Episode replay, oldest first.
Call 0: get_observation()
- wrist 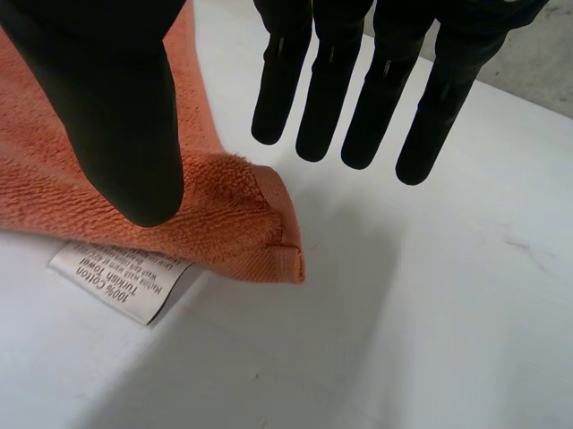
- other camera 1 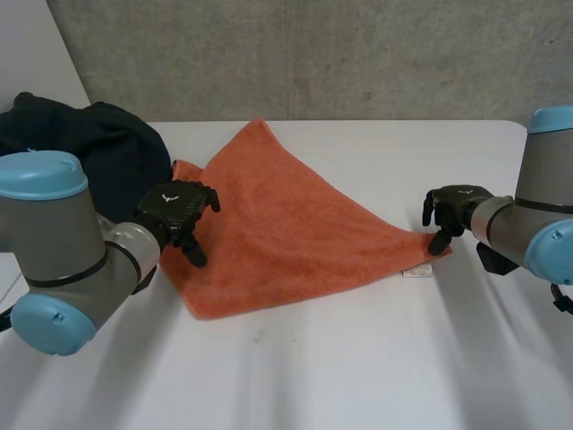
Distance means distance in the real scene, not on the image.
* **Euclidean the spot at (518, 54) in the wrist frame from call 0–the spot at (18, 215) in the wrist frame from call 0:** 60 cm
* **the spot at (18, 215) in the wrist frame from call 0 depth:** 16 cm
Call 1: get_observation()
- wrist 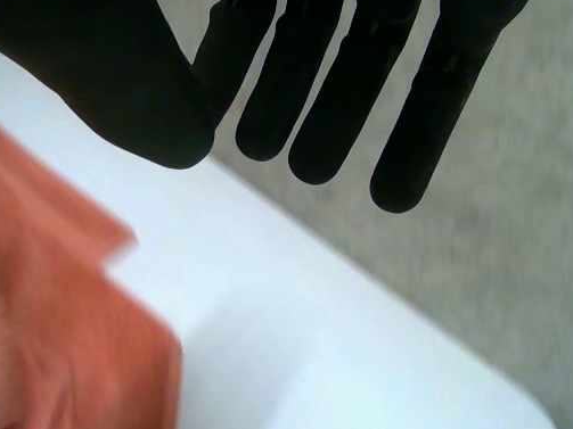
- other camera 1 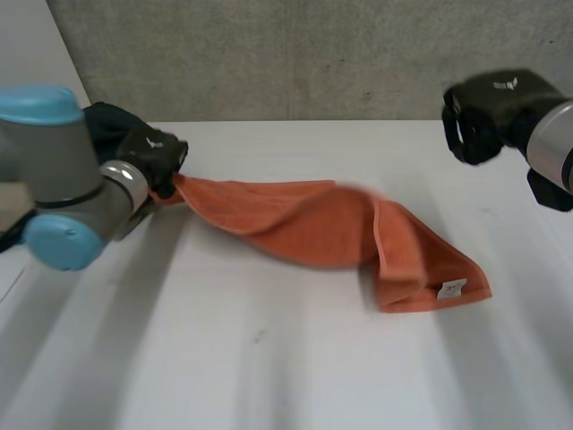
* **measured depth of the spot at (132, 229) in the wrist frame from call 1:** 56 cm
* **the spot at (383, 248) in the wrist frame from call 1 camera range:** 70 cm
